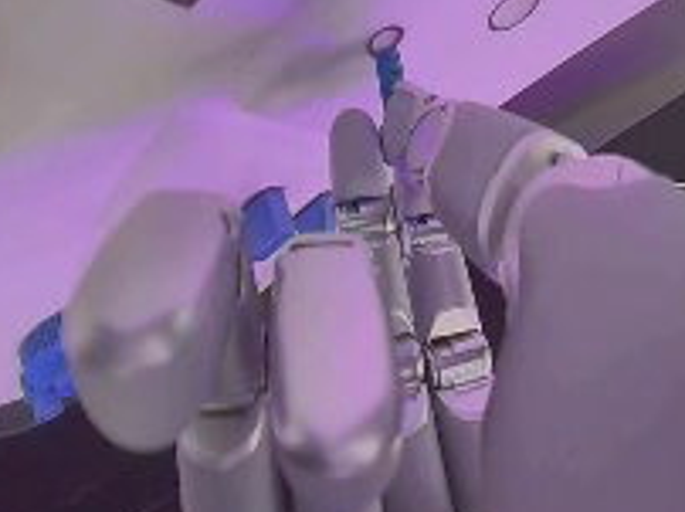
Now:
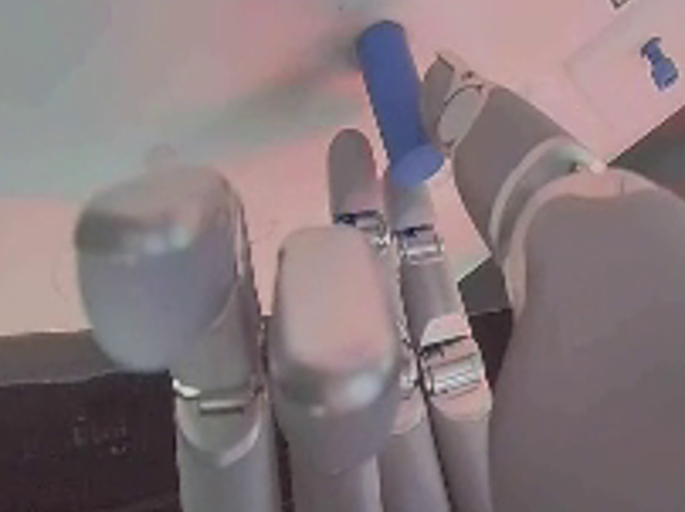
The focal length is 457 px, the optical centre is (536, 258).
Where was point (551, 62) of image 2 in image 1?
[191, 91]
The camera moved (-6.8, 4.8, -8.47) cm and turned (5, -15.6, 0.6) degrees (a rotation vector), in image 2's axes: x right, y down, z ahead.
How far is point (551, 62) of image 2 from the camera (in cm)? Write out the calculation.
Match in image 1: (191, 91)
Lens distortion: too large to triangulate
Depth by eye ~ 20.5 cm
